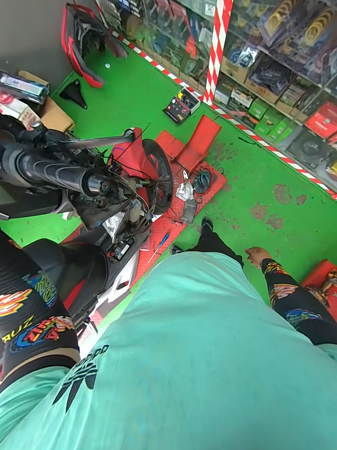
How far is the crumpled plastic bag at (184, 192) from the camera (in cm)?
123.6
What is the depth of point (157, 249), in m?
1.246
